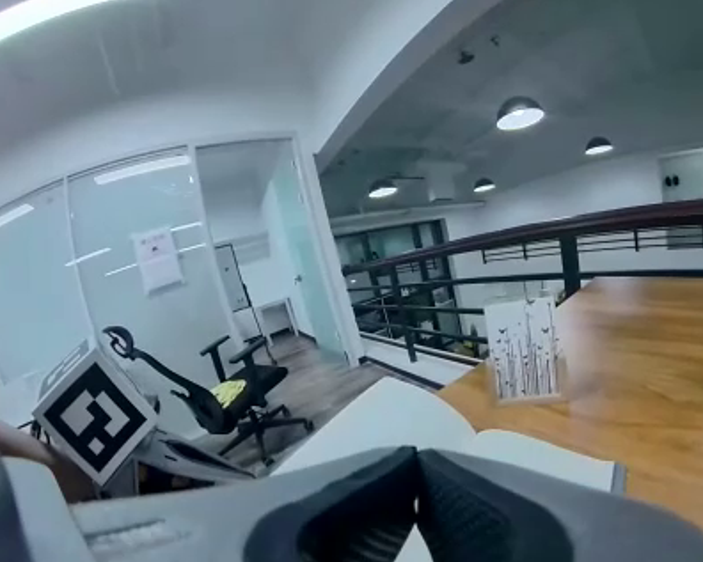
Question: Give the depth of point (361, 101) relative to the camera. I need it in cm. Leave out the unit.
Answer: 186

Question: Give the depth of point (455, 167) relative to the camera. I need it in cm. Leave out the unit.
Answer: 541

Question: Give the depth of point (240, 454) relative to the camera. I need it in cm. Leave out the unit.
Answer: 167

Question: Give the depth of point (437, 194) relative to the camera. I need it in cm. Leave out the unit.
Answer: 519

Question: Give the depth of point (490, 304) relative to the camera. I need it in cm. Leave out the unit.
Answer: 31

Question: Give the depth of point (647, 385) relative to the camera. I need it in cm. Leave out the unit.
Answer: 19

